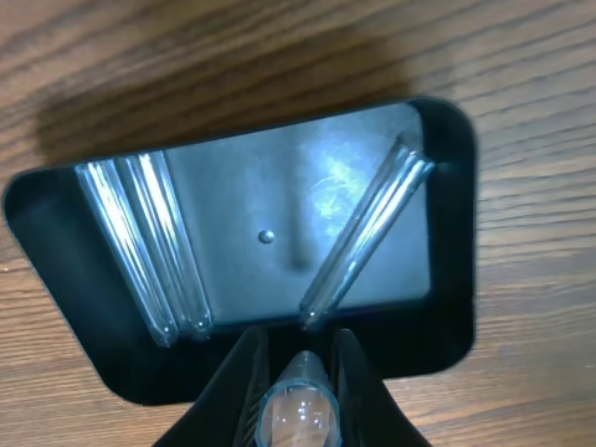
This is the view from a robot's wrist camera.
### I want to know how far the point at (x=544, y=361) is from the camera. Answer in inches. Use a full sentence.
The camera is separated from the point at (x=544, y=361) by 9.6 inches.

### Give me the depth of the diagonal tube at (x=363, y=234). Answer in inches. Use a full sentence.
The diagonal tube at (x=363, y=234) sits 7.9 inches from the camera.

### 15 inches — is the point at (x=508, y=348) closer than that to the camera?
yes

### which of the point at (x=252, y=134) and the point at (x=479, y=306) does the camera see from farther away
Use a full sentence.
Of the point at (x=252, y=134) and the point at (x=479, y=306), the one with the larger depth is the point at (x=479, y=306).

### Between the diagonal tube at (x=363, y=234) and the point at (x=479, y=306), what's the distance? Answer in inches. Use a full sentence.
Taking depth into account, the diagonal tube at (x=363, y=234) and the point at (x=479, y=306) are 3.3 inches apart.

### Depth to the point at (x=168, y=111), please. Answer in inches. Use a full sentence.
Along the camera's viewing axis, the point at (x=168, y=111) is 7.0 inches out.

### Camera distance of the point at (x=317, y=117)? Answer in inches. Use a full sentence.
From the viewpoint of this photo, the point at (x=317, y=117) is 6.7 inches away.

### Depth reading at the point at (x=411, y=181)? Answer in inches. Use a full sentence.
Measured from the camera, the point at (x=411, y=181) is 7.4 inches away.

